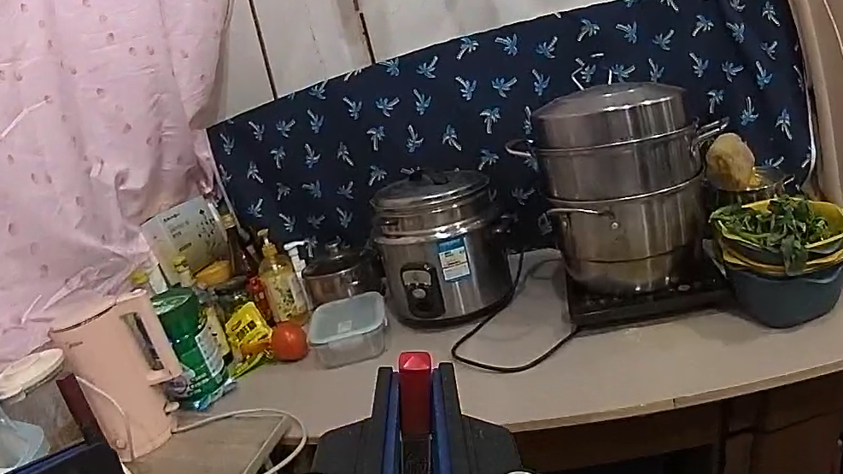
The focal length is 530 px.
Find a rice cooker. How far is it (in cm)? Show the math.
Position in the image: (439, 229)
Endpoints: (381, 259), (503, 232)
Apparent size = √((503 − 381)² + (259 − 232)²) = 125 px
Actual size ≈ 23.6 cm
Distance from the camera = focal length × actual size / apparent size = 530 × 23.6 / 125 = 100.1 cm
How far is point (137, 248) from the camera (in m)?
1.089
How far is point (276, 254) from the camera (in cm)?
117.8
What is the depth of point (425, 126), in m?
1.169
